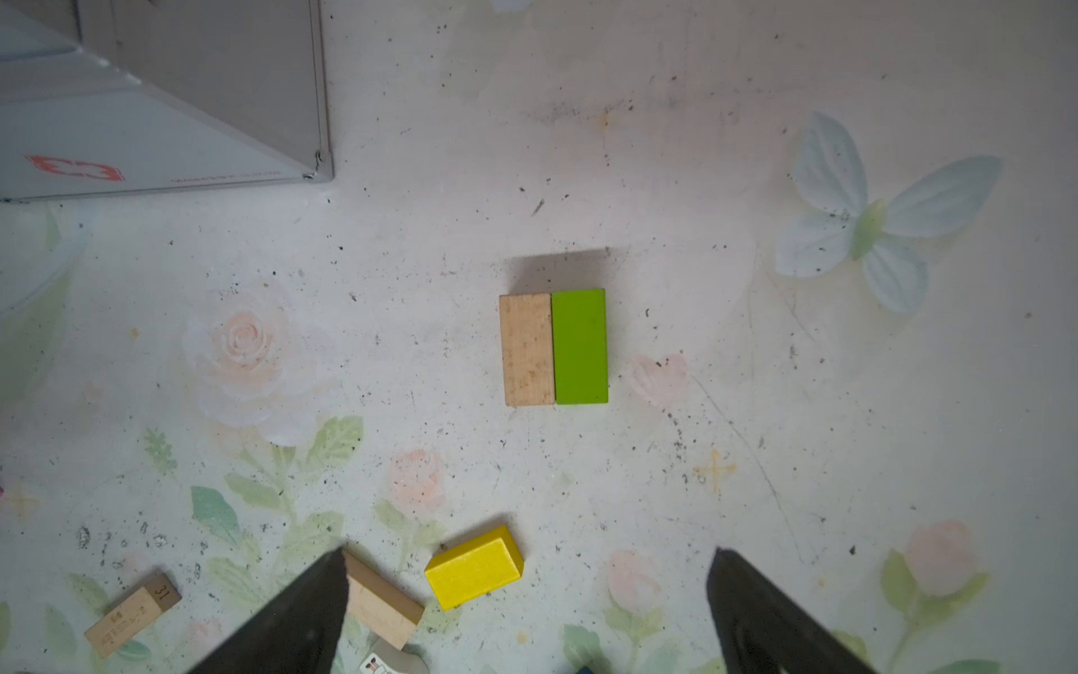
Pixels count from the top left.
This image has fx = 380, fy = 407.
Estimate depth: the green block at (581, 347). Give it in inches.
8.2 in
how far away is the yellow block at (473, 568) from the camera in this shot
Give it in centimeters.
24.9 cm
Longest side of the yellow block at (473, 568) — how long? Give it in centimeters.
6.4 cm
